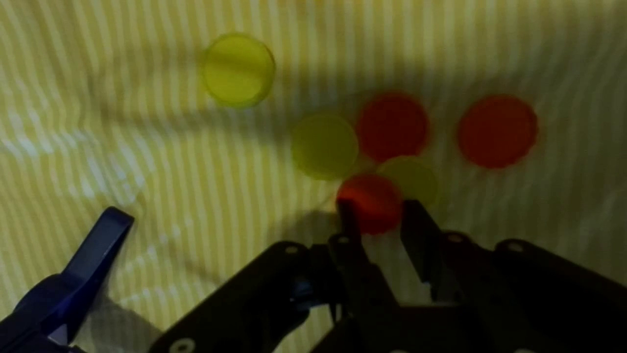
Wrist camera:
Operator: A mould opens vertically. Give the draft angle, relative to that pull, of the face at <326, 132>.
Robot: 89 deg
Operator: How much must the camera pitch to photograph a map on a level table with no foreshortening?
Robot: 18 deg
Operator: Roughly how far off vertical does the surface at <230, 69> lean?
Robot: 77 deg
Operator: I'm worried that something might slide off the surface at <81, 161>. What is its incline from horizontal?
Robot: 0 deg
